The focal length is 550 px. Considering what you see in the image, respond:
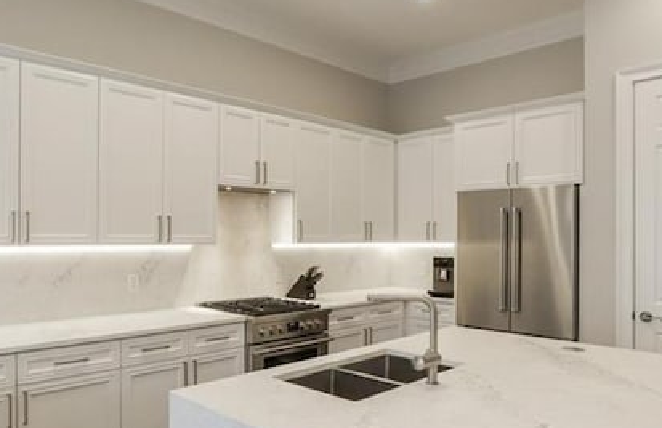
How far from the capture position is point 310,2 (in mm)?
4276

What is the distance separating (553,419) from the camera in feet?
5.52

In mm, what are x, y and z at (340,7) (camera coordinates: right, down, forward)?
(59, -1601, 4403)

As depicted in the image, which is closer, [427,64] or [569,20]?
[569,20]

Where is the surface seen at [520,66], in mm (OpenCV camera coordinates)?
(1628, -1275, 5073)

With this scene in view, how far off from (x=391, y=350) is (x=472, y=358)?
0.35m

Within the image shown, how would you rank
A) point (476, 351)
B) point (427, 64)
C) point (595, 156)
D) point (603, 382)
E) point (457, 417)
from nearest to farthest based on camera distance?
point (457, 417) < point (603, 382) < point (476, 351) < point (595, 156) < point (427, 64)

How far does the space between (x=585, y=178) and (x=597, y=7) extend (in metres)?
1.12

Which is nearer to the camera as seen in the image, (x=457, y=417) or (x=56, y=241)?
(x=457, y=417)

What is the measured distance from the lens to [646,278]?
3.61 meters

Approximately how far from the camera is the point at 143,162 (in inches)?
136

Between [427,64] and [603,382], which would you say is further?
[427,64]

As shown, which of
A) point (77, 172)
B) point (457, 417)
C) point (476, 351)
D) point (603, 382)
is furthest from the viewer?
point (77, 172)

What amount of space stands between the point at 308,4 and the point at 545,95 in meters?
2.16

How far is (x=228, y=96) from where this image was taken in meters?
3.96

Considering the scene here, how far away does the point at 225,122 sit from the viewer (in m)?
3.95

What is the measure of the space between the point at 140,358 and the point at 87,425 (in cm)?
45

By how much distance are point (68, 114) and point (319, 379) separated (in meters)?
2.13

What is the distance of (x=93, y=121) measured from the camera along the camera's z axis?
3218mm

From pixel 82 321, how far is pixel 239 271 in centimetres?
140

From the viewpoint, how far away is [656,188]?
359 centimetres

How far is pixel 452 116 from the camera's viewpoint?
5081 millimetres

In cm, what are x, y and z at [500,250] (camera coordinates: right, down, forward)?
(126, 29, 427)
